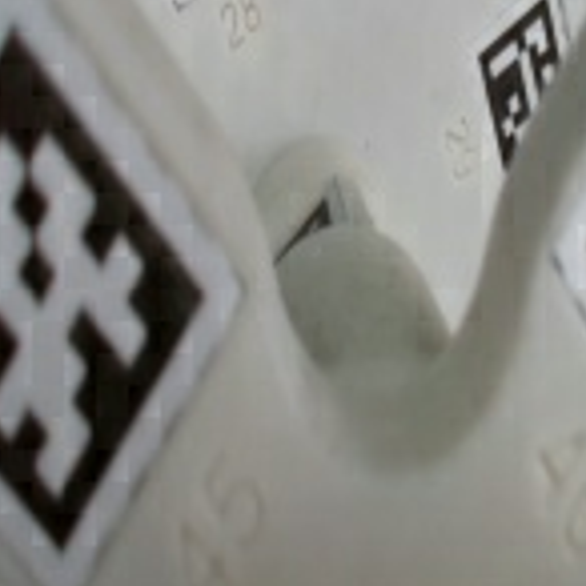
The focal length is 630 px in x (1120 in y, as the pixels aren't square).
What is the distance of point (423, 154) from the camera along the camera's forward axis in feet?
0.55

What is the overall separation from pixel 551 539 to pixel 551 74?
0.417 feet

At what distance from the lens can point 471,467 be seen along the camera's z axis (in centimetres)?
5.7

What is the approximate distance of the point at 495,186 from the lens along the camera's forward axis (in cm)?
17.1

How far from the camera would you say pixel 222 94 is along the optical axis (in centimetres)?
16.4

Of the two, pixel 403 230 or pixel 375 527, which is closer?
pixel 375 527

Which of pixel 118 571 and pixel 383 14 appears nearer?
pixel 118 571

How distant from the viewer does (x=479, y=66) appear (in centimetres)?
16.5

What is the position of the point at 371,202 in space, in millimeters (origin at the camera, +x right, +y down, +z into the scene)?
(21, -14, 170)

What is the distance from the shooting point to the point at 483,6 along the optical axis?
0.16m

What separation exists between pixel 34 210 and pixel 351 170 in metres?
0.12

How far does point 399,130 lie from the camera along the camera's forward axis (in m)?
0.17

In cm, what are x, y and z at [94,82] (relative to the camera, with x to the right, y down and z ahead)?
(-1.5, -0.9, 5.0)

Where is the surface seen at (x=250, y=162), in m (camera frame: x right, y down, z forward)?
(-0.011, -0.019, 0.167)

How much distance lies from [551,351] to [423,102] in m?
0.12

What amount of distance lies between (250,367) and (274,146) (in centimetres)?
11.4

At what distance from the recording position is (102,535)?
5.9cm

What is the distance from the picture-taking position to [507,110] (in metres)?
0.17

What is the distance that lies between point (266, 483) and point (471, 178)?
0.415ft

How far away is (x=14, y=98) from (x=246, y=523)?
1.08 inches
